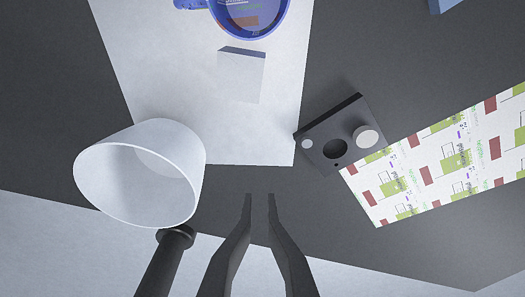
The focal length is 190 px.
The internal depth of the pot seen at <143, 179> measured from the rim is 10cm.
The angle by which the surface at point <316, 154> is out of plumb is 90 deg.
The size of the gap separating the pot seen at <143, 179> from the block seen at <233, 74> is 8cm.
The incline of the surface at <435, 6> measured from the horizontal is 90 deg.
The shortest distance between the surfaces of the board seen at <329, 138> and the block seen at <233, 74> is 9cm.
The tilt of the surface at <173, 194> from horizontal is 80 deg.
